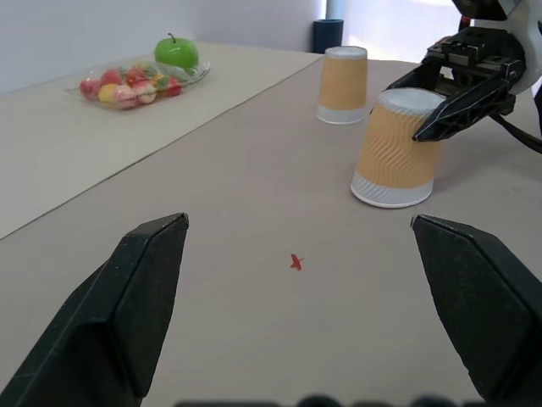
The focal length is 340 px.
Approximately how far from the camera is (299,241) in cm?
25.7

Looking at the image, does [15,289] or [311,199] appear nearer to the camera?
[15,289]

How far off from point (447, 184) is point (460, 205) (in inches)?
1.35

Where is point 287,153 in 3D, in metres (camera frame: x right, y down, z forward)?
(0.018, -0.056, 0.374)

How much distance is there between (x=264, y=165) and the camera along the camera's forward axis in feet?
1.163

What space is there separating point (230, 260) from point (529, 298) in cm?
19.9

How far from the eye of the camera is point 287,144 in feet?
1.293

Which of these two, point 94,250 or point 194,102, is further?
point 194,102

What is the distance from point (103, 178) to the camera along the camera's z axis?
0.345m

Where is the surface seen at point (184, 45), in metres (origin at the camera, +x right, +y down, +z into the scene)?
(-0.155, -0.283, 0.591)

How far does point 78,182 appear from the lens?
0.340 meters

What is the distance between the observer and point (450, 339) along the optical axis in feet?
0.265

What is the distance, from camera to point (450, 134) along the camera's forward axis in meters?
0.253

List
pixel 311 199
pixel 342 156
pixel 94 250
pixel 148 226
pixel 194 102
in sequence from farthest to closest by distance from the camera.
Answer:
pixel 194 102 > pixel 342 156 > pixel 311 199 > pixel 94 250 > pixel 148 226

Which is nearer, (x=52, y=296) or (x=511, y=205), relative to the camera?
(x=52, y=296)

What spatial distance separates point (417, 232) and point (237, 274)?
5.99 inches

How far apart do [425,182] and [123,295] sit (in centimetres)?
27.2

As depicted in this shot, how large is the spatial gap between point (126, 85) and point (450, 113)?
449 mm

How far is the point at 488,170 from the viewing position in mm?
328

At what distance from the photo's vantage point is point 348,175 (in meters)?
0.332

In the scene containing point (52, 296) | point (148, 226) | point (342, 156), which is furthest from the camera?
point (342, 156)

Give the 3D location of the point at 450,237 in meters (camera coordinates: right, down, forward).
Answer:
(0.045, 0.009, 0.083)

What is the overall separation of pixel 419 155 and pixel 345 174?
85 mm
